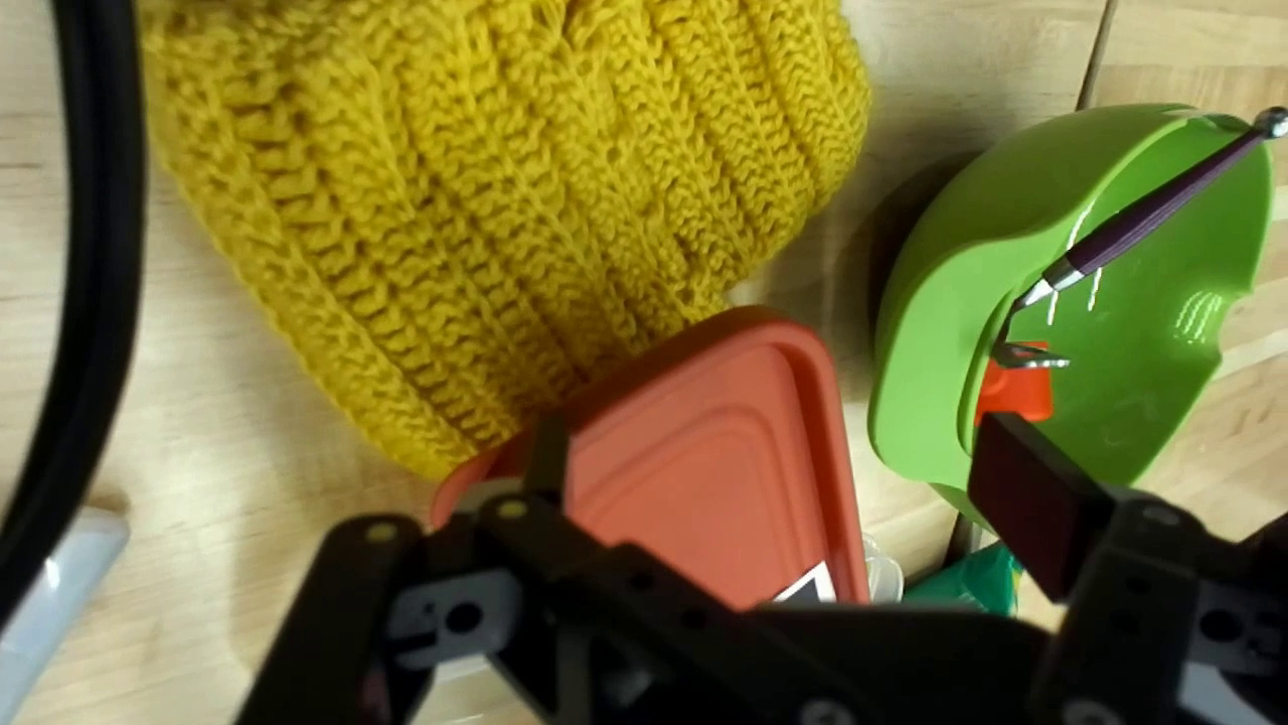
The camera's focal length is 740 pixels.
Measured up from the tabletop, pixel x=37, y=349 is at 0 cm.
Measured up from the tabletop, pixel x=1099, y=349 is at 5 cm.
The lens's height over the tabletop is 21 cm.
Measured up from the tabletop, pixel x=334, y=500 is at 0 cm.
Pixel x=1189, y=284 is 7 cm above the tabletop.
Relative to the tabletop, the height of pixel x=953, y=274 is 8 cm.
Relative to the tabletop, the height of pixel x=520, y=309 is 4 cm.
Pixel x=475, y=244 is 4 cm above the tabletop.
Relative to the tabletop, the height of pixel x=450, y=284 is 4 cm.
